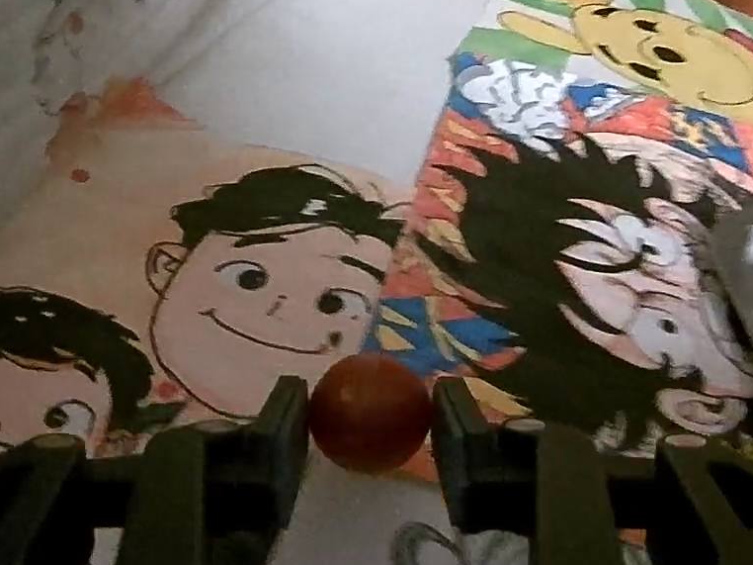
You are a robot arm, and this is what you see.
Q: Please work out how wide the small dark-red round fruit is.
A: 1.0 inches
